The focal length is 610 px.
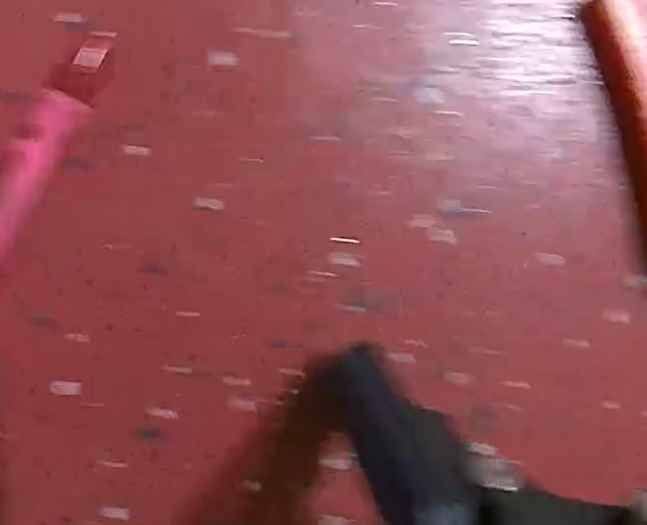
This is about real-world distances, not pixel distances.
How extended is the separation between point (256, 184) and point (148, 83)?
3.5 centimetres

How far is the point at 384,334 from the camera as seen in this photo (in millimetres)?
147

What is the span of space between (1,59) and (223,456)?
0.110 meters

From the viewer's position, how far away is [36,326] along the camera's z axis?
128mm

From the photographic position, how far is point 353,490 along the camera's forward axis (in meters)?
0.146

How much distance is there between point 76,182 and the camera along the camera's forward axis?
0.130 metres

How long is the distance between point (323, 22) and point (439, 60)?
0.032 metres

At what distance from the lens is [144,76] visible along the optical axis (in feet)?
0.438

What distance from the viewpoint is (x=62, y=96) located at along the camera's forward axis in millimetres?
129

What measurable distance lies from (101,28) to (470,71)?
0.095 metres

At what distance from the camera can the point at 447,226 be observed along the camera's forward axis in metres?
0.150

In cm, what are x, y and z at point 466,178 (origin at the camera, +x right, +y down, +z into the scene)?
(3.7, -2.0, 15.2)

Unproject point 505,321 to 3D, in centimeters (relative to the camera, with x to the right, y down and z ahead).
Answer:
(4.8, 1.6, 15.4)

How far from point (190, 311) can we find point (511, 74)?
0.341 feet

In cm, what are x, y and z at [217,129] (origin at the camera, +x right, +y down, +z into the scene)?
(-2.4, -3.1, 13.8)

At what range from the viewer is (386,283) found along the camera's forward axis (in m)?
0.147

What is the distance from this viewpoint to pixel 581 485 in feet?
0.530

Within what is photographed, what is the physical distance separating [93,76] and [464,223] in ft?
0.321
